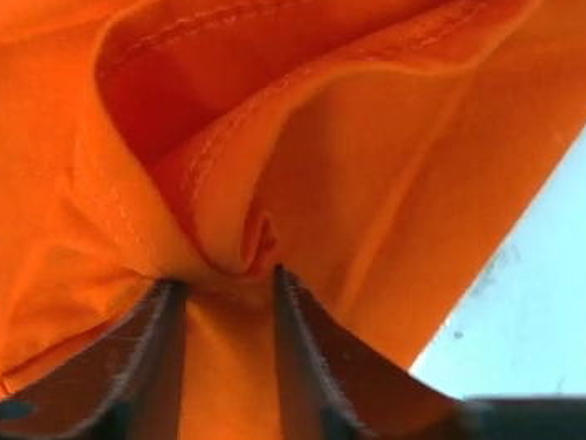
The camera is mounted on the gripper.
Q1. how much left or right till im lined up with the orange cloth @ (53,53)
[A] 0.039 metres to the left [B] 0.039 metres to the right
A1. A

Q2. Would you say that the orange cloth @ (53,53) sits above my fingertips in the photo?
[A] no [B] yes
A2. B

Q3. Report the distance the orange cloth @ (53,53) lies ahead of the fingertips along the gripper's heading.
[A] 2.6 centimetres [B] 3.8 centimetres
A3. B

